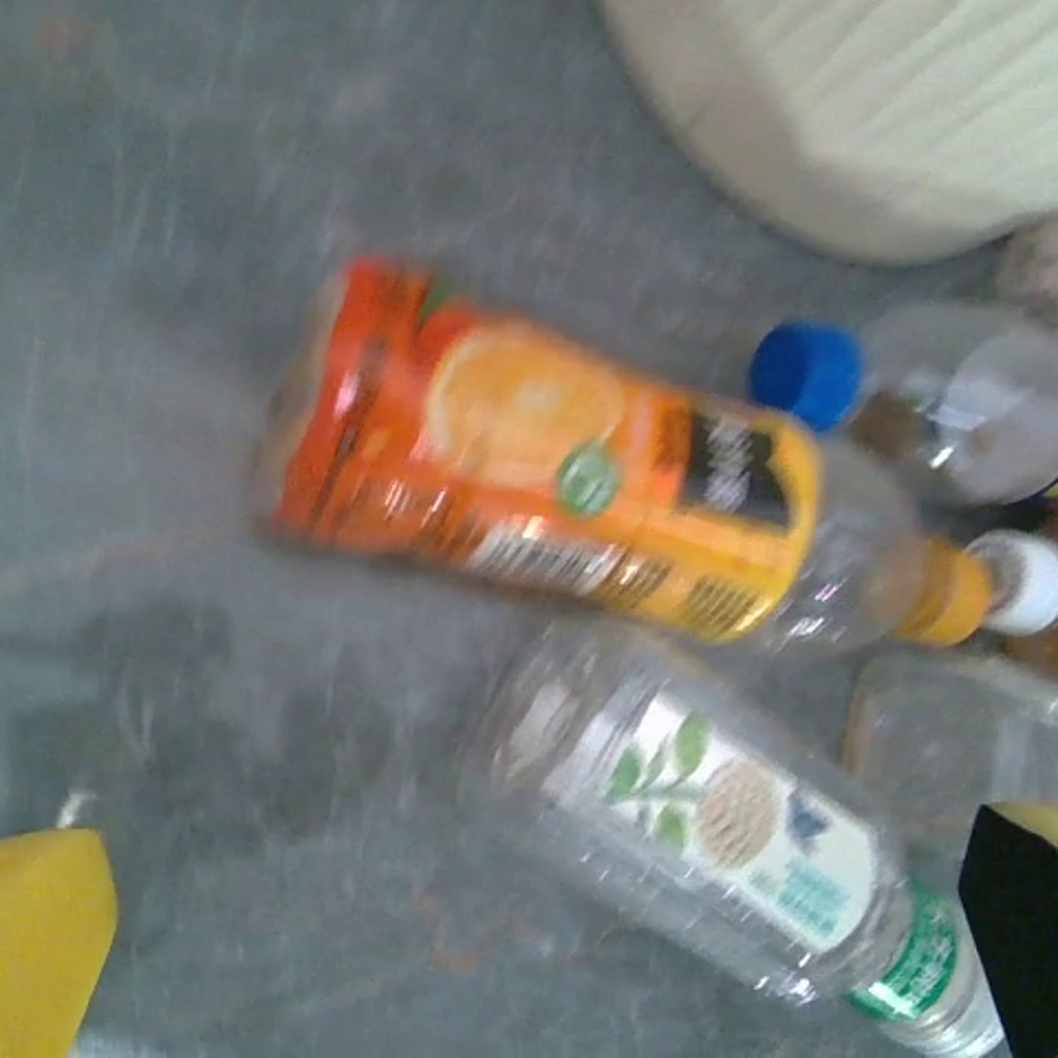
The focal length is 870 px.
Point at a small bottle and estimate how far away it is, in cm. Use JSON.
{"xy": [618, 761], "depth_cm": 19.1}
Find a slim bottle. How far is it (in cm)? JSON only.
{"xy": [452, 435], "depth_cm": 18.2}
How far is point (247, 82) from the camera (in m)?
0.24
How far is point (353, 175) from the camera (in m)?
0.24
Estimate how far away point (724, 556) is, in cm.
20.8
